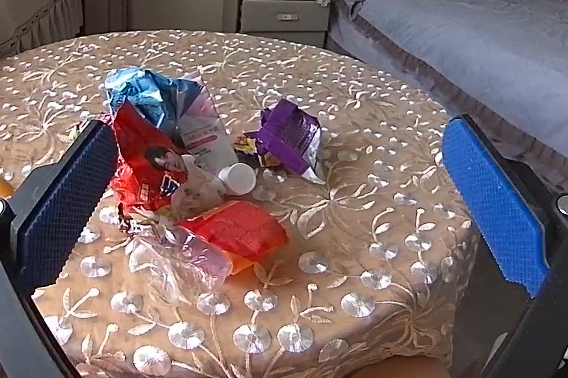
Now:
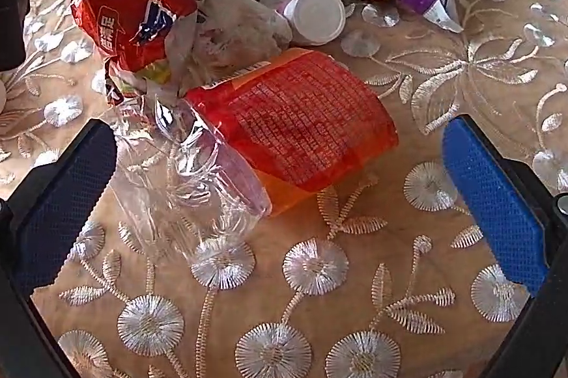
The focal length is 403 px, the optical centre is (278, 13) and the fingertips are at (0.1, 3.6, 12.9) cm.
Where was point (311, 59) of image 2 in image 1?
[240, 204]
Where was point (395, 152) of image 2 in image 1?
[289, 248]
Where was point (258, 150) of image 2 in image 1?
[223, 243]
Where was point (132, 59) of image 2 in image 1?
[153, 205]
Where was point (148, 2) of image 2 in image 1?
[163, 176]
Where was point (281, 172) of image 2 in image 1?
[235, 251]
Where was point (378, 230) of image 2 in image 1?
[288, 283]
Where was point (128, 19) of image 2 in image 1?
[154, 184]
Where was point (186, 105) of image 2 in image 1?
[181, 228]
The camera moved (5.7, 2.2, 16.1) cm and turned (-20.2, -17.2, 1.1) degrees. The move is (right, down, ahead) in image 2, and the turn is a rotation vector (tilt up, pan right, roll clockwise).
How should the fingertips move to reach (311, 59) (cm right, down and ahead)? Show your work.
Match in image 1: (240, 204)
Lens distortion: too large to triangulate
Estimated depth: about 16.3 cm
Right of the camera = (x - centre x) * depth / focal length = (311 - 278) * 16.3 / 403 = 1.3 cm
Down from the camera = (y - centre y) * depth / focal length = (59 - 13) * 16.3 / 403 = 1.9 cm
From the fingertips = (right, down, depth) - fingertips = (1.3, 1.9, 16.3) - (0.1, 3.6, 12.9) = (1.2, -1.7, 3.4) cm
Between the fingers? no
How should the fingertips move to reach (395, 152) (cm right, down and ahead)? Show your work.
Match in image 1: (289, 248)
Lens distortion: too large to triangulate
Estimated depth: about 16.8 cm
Right of the camera: about 5.2 cm
Down from the camera: about 6.3 cm
From the fingertips = (right, down, depth) - fingertips = (5.2, 6.3, 16.8) - (0.1, 3.6, 12.9) = (5.1, 2.7, 3.9) cm
Between the fingers? no
